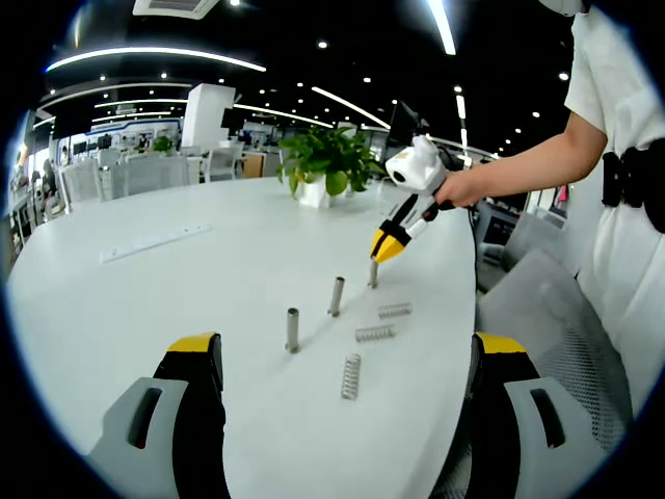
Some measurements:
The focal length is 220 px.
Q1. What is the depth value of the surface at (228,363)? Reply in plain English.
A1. I'd say 18.7 cm.

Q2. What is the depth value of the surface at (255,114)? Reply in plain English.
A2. I'd say 530.5 cm.

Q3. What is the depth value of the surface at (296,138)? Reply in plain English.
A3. I'd say 75.3 cm.

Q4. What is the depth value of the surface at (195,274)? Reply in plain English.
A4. I'd say 30.6 cm.

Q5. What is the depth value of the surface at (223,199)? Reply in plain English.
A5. I'd say 72.6 cm.

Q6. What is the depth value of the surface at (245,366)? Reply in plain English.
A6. I'd say 19.0 cm.

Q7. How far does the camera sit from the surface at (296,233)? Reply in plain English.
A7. Roughly 53.8 cm from the viewpoint.

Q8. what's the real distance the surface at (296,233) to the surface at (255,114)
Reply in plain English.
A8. I'd say 654.4 cm.

